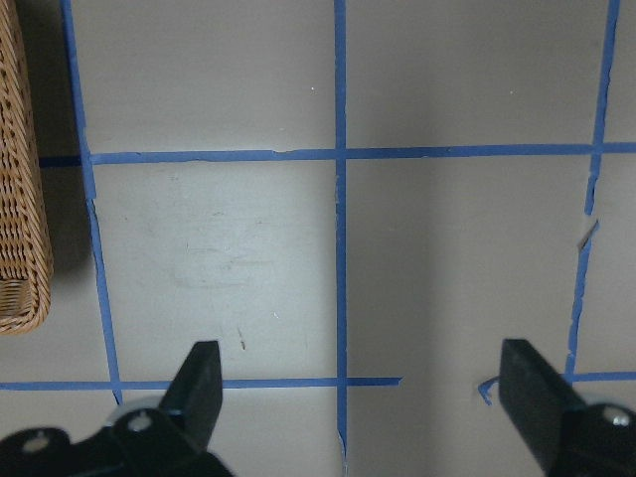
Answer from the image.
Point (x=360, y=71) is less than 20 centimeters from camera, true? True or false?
false
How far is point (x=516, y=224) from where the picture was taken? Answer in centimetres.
44.9 centimeters from the camera.
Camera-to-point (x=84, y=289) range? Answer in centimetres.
The depth is 46.6 centimeters.
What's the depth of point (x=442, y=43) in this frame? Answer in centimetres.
40.9 centimeters from the camera.
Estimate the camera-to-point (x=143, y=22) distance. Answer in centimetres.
Roughly 40.5 centimeters from the viewpoint.
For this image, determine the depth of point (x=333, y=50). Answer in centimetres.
About 41.1 centimeters from the camera.
